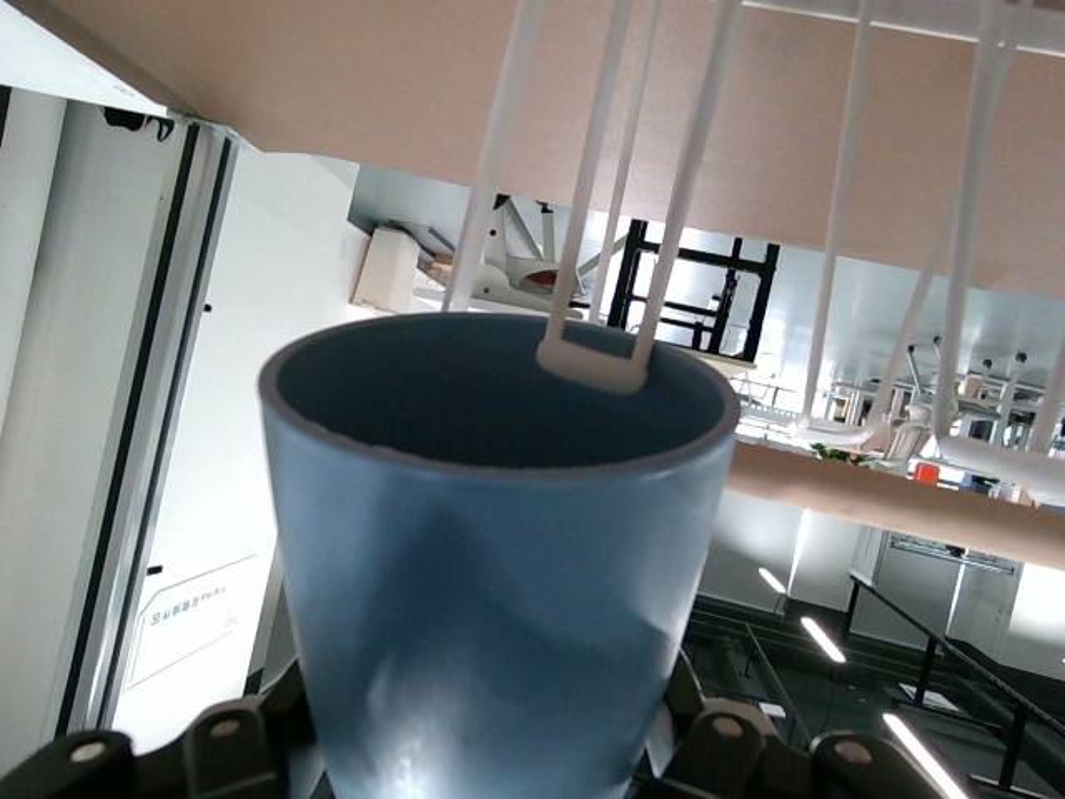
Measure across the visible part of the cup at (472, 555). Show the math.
True span: about 7.3 cm
Edges: (282, 555), (704, 555)
Apparent span = 704 - 282 = 422 px
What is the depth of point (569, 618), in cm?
10.0
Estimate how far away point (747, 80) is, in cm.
28.9
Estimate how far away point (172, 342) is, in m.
0.570
